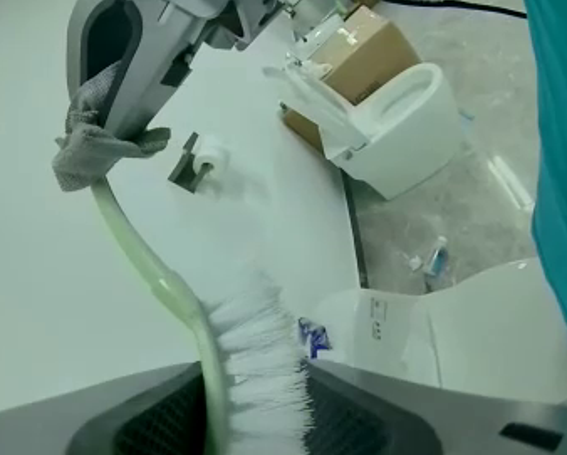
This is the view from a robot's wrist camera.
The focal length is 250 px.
In this image, the depth of the spot at pixel 373,69 is roughly 1242 millimetres.
The spot at pixel 467,292 appears at a camera distance of 596 millimetres.
Between the spot at pixel 118,167 and the spot at pixel 188,133, the one that lies farther from the camera is the spot at pixel 188,133.
